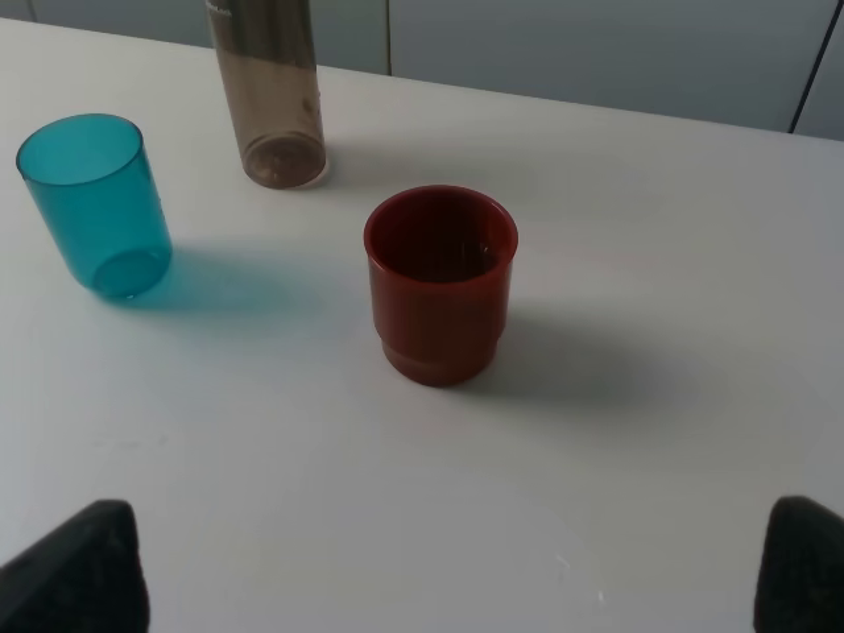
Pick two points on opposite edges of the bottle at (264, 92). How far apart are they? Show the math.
True size ~ 6.1 cm
Edge pixels: (226, 97), (317, 87)
Size in pixels = sqrt((317 - 226)**2 + (97 - 87)**2) = 92 px
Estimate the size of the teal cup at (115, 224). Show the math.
True size ~ 11.1 cm
Edge pixels: (63, 119), (148, 289)
Size in pixels = sqrt((148 - 63)**2 + (289 - 119)**2) = 190 px
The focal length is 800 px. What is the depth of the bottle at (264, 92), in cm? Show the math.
Distance = focal length * true size / size in pixels = 800 * 6.1 / 92 = 53.0 cm
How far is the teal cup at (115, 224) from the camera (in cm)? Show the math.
Distance = focal length * true size / size in pixels = 800 * 11.1 / 190 = 46.7 cm
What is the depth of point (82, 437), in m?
0.44
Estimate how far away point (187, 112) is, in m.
0.64
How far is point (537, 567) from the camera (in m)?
0.39
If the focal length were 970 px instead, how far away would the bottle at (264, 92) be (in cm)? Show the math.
Distance = focal length * true size / size in pixels = 970 * 6.1 / 92 = 64.3 cm
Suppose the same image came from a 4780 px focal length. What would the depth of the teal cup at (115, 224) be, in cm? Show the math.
Distance = focal length * true size / size in pixels = 4780 * 11.1 / 190 = 279.3 cm
